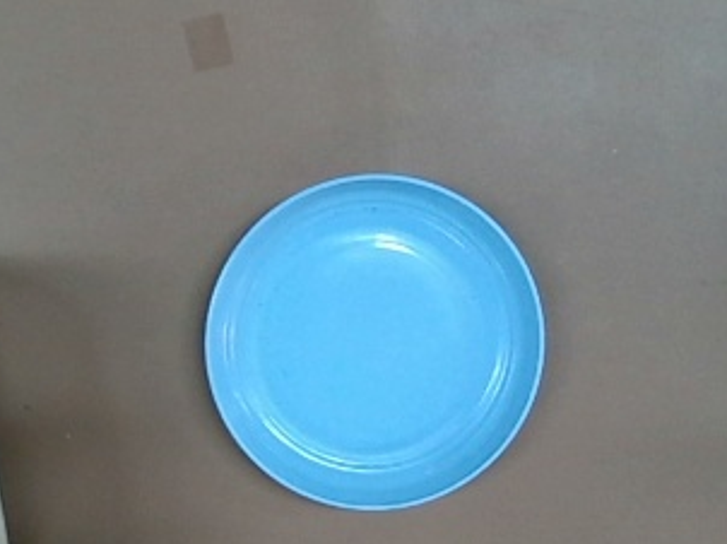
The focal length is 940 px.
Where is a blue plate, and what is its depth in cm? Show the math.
Position in the image: (374, 323)
Edge pixels: (205, 343), (542, 343)
Span in pixels = 542 - 205 = 337 px
True span ≈ 19.8 cm
Distance = focal length * true span / span in pixels = 940 * 19.8 / 337 = 55.2 cm
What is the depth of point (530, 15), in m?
0.543
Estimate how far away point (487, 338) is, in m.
0.558
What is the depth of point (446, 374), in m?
0.563
